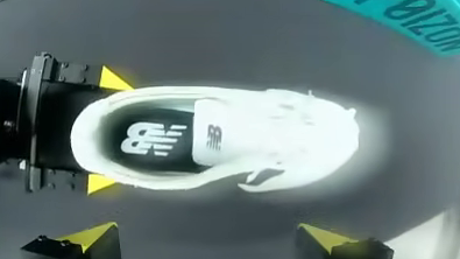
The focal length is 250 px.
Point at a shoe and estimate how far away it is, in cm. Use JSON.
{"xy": [170, 137], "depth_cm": 22.8}
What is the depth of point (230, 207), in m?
0.282
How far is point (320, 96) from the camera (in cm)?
29.8
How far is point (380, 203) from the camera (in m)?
0.330
